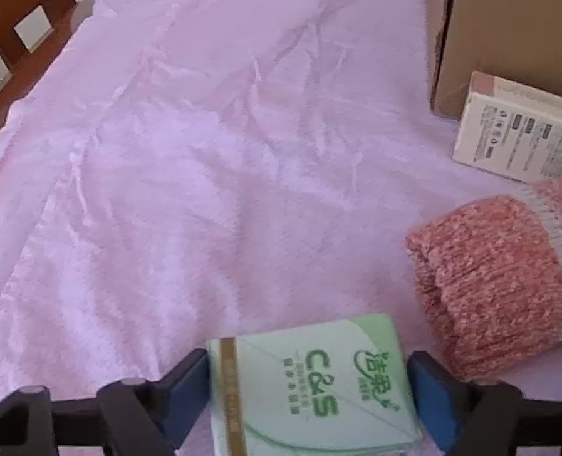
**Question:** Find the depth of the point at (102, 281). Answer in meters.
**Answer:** Around 0.188 m

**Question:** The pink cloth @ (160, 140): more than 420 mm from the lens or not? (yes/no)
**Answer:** No

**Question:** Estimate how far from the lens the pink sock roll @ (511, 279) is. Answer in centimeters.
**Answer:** Around 14.2 cm

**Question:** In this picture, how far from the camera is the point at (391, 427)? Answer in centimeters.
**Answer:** Around 12.1 cm

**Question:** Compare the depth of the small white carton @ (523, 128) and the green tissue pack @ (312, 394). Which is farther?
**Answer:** The small white carton

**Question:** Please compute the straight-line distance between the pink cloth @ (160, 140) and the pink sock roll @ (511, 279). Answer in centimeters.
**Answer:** Around 17.9 cm

